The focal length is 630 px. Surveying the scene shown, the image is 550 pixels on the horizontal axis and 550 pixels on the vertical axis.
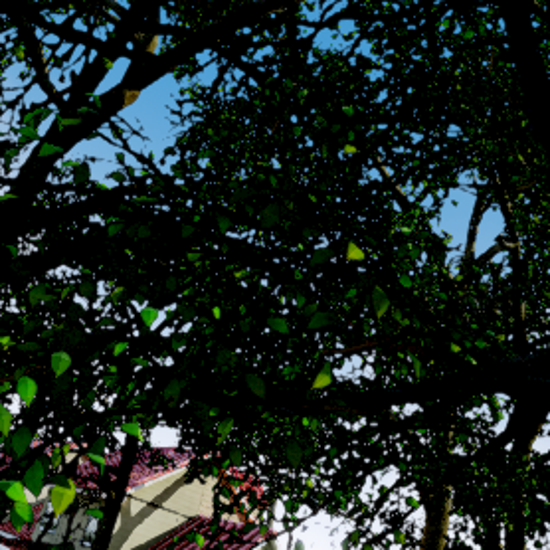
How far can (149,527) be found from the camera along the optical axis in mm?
27797

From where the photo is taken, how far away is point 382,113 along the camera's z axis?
1214cm

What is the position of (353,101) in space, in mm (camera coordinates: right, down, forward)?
(1491, -3563, 13026)

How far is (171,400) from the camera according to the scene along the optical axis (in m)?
3.32

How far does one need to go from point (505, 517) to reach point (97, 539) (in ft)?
29.8

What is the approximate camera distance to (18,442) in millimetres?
2582

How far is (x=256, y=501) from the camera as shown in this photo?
7810mm

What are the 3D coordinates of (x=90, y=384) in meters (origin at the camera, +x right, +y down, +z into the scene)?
(-1.00, 0.57, 3.28)

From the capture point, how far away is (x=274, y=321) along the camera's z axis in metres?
3.54

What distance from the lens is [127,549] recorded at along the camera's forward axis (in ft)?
88.4

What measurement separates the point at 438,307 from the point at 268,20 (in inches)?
278

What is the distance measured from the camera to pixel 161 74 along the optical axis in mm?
12184

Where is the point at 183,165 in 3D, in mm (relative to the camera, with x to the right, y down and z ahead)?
(-1180, -1362, 7635)

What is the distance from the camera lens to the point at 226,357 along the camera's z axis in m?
3.72
